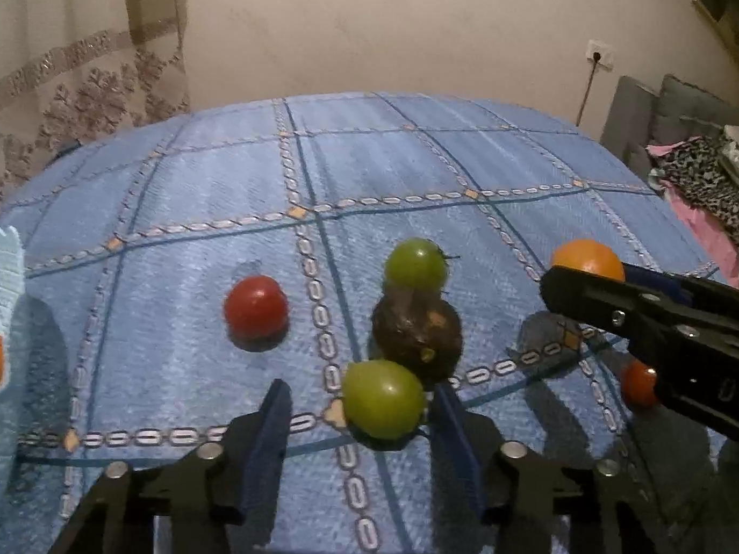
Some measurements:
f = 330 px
If this photo were rotated 180 degrees, which side of the orange at (591, 256) would the green tomato at (382, 394) be on: left or right?
right
Suppose someone exchanges the positions of the red tomato at (256, 304) and the orange at (591, 256); where would the red tomato at (256, 304) sit relative to the orange at (591, 256) in the photo, left or right?
right
From the viewpoint of someone looking back toward the camera, is the green tomato at (382, 394) left of the red tomato at (256, 304)?
yes
In a top-to-bottom list of what's in the photo, would the green tomato at (382, 394) be placed after the orange at (591, 256)?
yes
